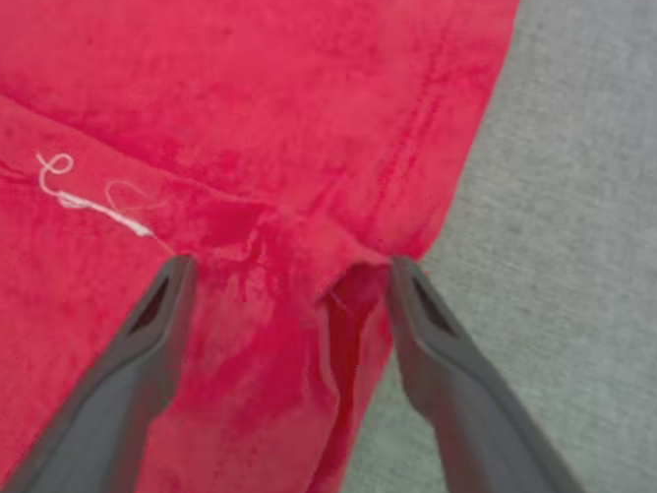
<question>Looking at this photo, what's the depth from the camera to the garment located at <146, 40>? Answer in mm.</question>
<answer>133 mm</answer>
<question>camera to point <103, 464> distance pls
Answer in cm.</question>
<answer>6.3 cm</answer>
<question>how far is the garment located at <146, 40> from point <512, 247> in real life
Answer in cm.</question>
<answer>11.7 cm</answer>
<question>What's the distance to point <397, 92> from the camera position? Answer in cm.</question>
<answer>13.8 cm</answer>
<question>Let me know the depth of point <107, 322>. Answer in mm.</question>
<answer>117 mm</answer>
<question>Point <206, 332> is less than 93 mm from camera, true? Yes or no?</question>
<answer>no</answer>
